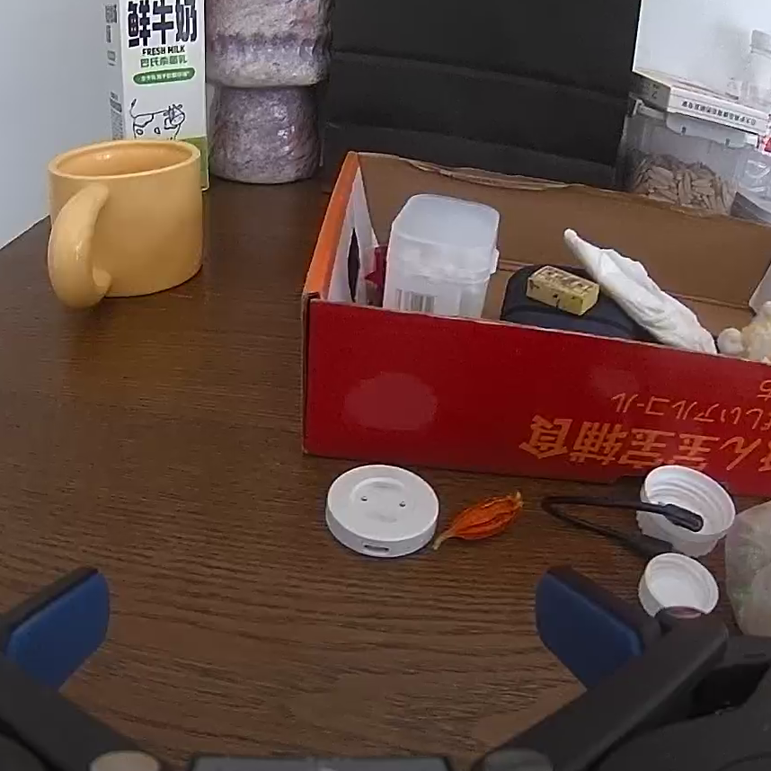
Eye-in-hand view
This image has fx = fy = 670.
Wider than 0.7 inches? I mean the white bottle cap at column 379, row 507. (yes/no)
yes
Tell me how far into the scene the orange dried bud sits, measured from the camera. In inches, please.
9.2 inches
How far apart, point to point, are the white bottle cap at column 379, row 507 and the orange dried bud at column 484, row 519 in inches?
1.5 inches
